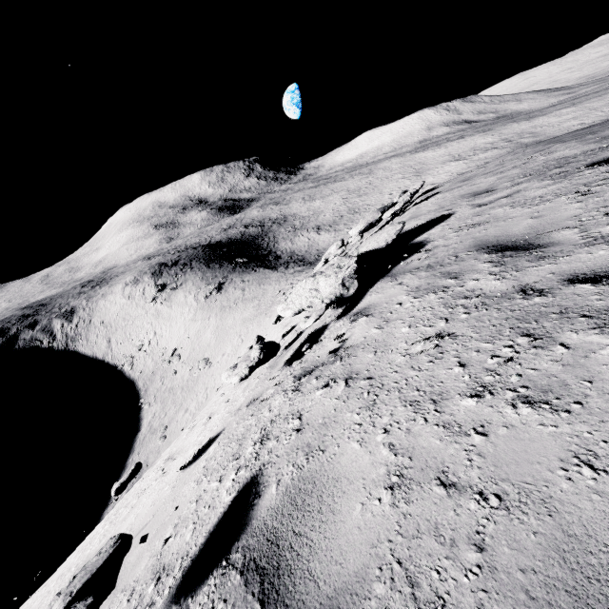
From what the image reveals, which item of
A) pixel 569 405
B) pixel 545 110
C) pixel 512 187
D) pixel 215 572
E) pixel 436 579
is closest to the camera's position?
pixel 436 579

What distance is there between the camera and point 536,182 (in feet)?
18.6

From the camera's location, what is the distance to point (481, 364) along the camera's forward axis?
84.2 inches

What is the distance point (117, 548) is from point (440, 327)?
2.94 metres

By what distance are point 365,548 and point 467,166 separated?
2943 inches

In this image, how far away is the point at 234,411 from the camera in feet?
17.3

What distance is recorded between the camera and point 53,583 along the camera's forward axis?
193 inches

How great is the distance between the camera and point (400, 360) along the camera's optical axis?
265cm

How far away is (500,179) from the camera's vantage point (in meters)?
7.29

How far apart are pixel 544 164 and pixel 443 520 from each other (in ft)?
26.3

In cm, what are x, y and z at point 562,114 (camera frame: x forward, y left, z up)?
(6450, -5472, 4021)

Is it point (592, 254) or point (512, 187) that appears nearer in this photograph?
point (592, 254)

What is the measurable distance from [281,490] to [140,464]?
3327 millimetres

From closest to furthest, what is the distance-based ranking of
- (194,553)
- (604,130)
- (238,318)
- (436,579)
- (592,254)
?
(436,579) → (194,553) → (592,254) → (604,130) → (238,318)

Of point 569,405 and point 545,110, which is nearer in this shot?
point 569,405

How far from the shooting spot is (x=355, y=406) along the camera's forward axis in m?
2.37

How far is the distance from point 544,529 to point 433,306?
2.26 meters

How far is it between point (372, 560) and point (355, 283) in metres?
3.74

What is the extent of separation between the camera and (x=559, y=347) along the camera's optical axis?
195 centimetres

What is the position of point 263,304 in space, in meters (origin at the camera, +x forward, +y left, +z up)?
(44.94, 6.11, -0.07)

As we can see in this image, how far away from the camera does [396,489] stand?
1611 mm

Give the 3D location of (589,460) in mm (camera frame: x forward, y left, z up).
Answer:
(1321, -1237, -675)

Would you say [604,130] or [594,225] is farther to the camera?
[604,130]
